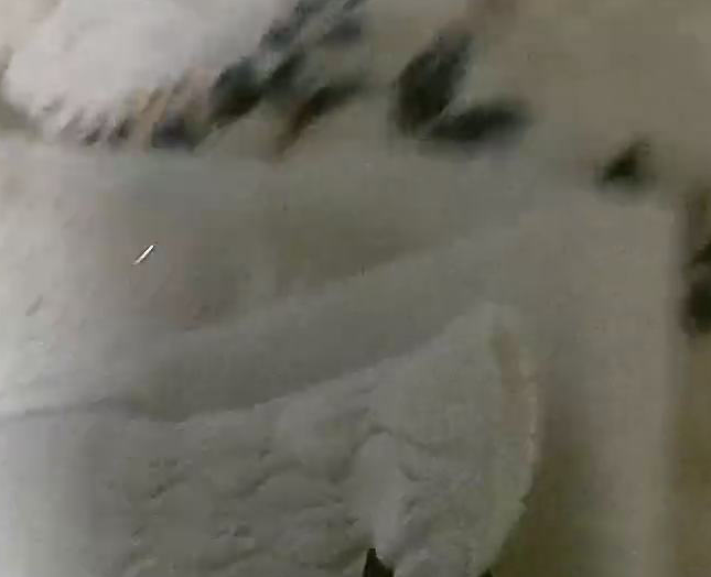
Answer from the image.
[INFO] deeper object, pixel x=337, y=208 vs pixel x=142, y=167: Pixel x=142, y=167.
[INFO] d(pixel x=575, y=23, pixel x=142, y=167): 13.6 centimetres.
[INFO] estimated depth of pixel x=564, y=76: 16.8 centimetres.
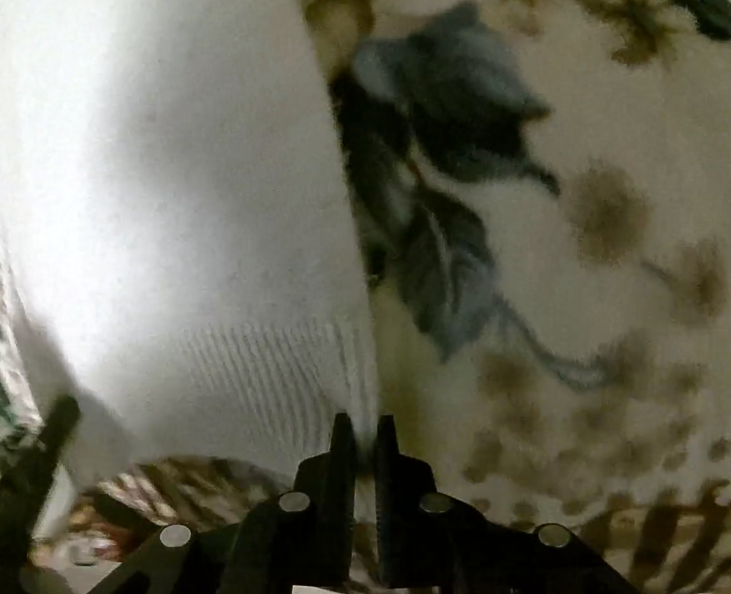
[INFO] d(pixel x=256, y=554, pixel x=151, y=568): 1.9 centimetres.
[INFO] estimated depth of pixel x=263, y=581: 4.3 centimetres.
